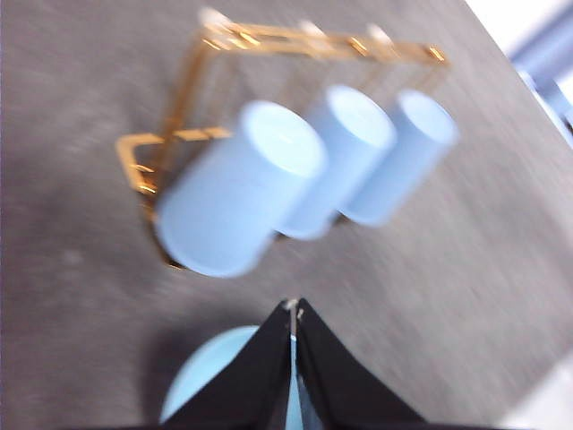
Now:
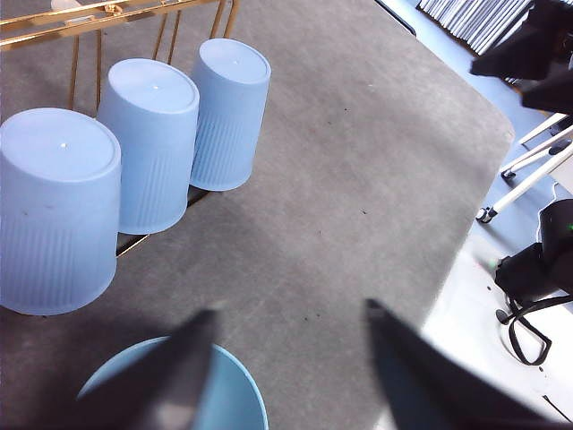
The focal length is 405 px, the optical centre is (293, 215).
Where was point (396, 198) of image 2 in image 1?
[509, 292]
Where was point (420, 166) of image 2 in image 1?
[542, 269]
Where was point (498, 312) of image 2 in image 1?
out of view
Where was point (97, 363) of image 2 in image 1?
[209, 329]
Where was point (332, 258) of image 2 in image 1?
[432, 325]
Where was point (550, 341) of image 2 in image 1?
out of view
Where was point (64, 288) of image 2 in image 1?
[224, 254]
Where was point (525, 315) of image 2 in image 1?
out of view
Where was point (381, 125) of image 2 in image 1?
[514, 215]
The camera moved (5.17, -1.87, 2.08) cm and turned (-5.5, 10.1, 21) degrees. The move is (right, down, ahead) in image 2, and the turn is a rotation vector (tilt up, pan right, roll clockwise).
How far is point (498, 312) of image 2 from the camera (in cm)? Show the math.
Same point in image 1: out of view, so can't triangulate
Depth ≈ 50.0 cm
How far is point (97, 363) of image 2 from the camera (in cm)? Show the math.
Same point in image 1: (209, 329)
Lens distortion: small
Corrected for the turn = (209, 329) rotated by (5.5, -10.1, -21) degrees = (177, 329)
Parallax in x = 177 - 97 = 80 px
Pixels from centre = 177 - 293 = -116 px
Depth = (focal length · move right - pixels from centre · move ahead) / parallax = (405 · 5.17 - (-116) · 2.08) / 80 = (2093.85 - (-241.28)) / 80 = 2335.13 / 80 = 29.2 cm
